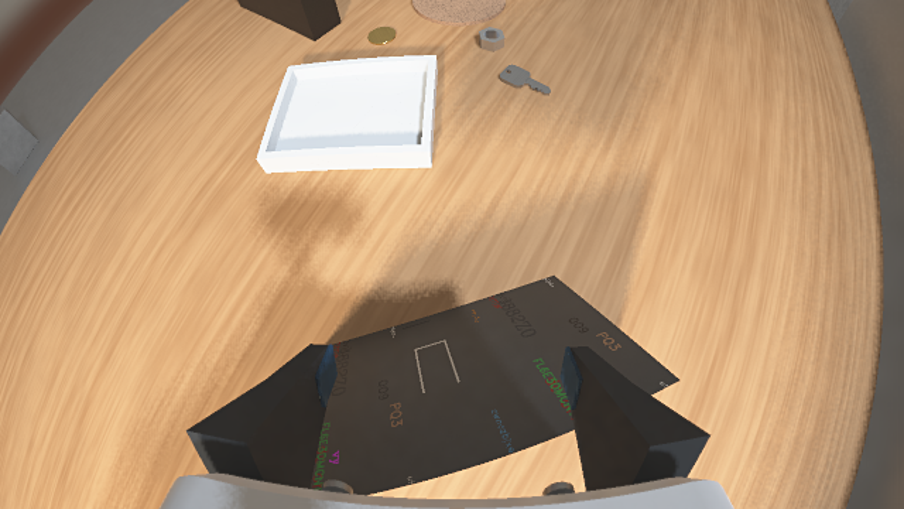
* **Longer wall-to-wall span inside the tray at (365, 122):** 4 inches
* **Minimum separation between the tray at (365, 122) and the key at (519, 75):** 2 inches
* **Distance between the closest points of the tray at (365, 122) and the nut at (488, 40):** 2 inches
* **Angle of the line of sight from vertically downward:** 22 deg
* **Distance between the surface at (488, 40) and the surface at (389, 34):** 3 inches
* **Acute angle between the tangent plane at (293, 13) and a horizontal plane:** 90 deg
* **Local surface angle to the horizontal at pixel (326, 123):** 0 deg
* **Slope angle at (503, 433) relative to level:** 51 deg
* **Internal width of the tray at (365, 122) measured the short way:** 3 inches
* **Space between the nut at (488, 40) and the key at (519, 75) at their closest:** 1 inch
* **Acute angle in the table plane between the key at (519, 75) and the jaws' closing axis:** 35 deg
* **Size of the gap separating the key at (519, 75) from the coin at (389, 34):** 4 inches
